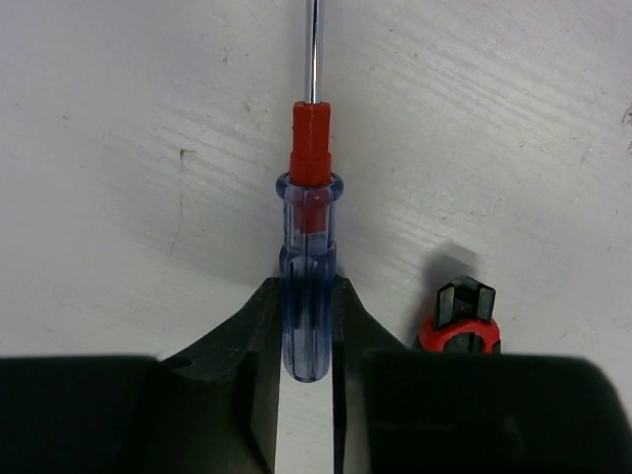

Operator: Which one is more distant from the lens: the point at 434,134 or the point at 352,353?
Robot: The point at 434,134 sits farther back.
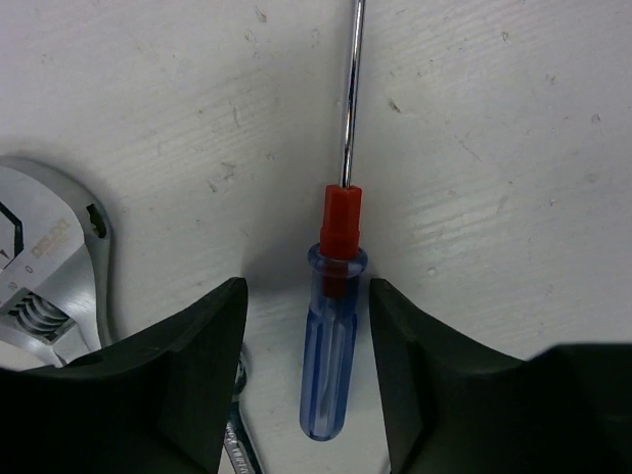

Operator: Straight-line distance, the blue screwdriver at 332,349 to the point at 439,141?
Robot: ~8.2 cm
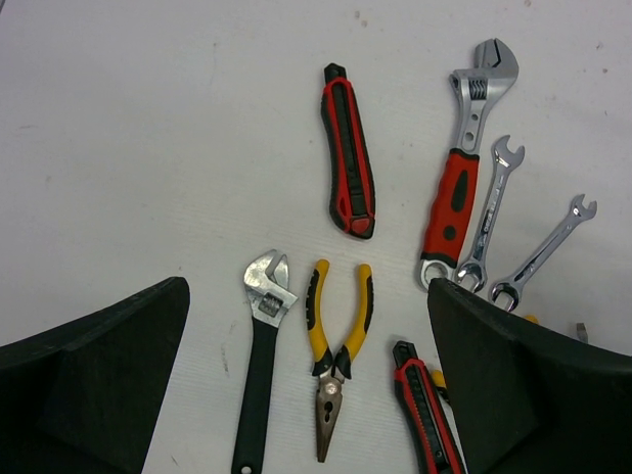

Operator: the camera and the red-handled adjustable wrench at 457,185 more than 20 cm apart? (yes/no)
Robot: yes
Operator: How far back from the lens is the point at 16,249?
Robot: Roughly 32.1 cm from the viewpoint.
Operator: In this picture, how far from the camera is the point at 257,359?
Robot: The point at 257,359 sits about 32.3 cm away.
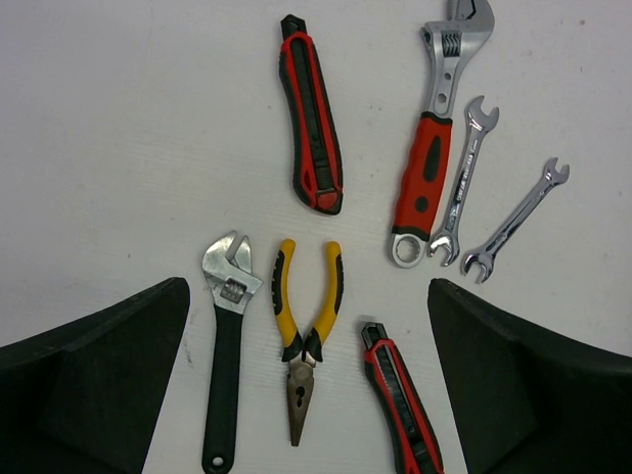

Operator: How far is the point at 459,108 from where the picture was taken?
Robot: It's about 35.7 cm away.
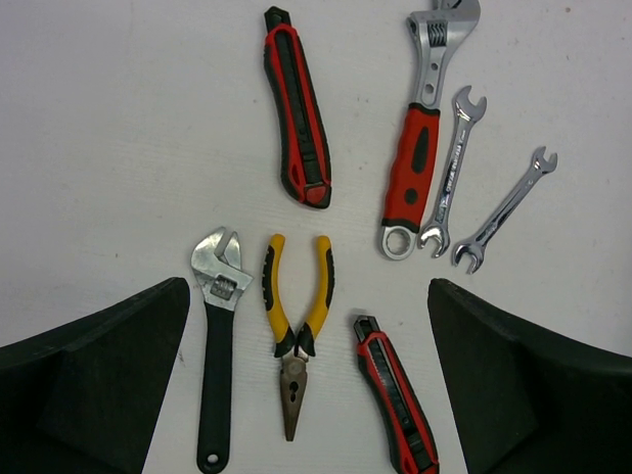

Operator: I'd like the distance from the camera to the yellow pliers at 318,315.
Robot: The camera is 31.5 cm from the yellow pliers at 318,315.
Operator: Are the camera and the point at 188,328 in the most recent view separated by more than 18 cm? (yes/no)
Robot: yes
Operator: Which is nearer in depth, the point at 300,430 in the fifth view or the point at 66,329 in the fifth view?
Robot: The point at 66,329 in the fifth view is closest.
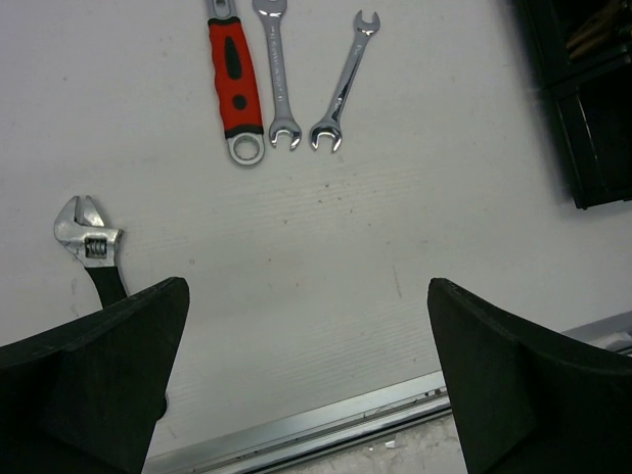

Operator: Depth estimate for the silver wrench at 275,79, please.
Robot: Estimated at 36.4 cm.
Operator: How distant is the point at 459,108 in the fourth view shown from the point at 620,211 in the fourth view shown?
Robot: approx 19.8 cm
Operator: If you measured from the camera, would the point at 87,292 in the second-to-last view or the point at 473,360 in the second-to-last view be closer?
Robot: The point at 473,360 in the second-to-last view is the nearer one.
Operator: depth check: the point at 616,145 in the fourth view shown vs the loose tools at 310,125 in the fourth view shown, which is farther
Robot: Probably the point at 616,145 in the fourth view shown.
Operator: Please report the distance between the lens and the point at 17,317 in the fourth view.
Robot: The depth is 28.4 cm.
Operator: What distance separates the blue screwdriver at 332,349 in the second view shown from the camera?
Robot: Depth: 14.6 cm.
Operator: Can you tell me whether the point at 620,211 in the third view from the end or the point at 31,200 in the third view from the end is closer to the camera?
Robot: Pretty sure it's the point at 31,200 in the third view from the end.
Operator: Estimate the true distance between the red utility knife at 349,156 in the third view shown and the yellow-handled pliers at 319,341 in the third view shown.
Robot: Somewhere around 15.9 cm.
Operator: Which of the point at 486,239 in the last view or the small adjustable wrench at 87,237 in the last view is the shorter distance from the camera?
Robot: The nearer one is the small adjustable wrench at 87,237 in the last view.
